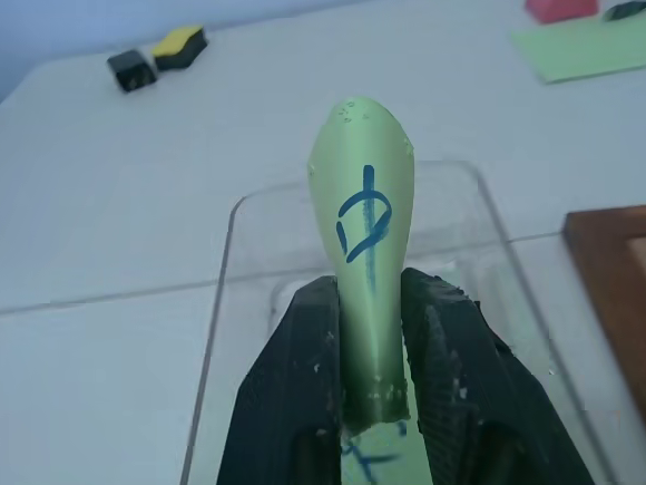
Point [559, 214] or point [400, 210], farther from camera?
Point [559, 214]
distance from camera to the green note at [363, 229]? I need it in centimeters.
8.9 centimetres
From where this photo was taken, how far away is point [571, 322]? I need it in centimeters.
17.7 centimetres
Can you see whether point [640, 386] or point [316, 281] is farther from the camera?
Point [640, 386]
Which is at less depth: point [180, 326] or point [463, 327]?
Point [463, 327]
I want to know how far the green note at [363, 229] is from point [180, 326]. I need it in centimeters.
16.8 centimetres
